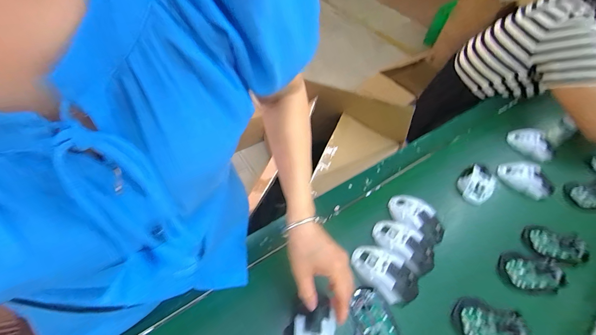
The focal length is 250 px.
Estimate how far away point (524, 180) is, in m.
0.56
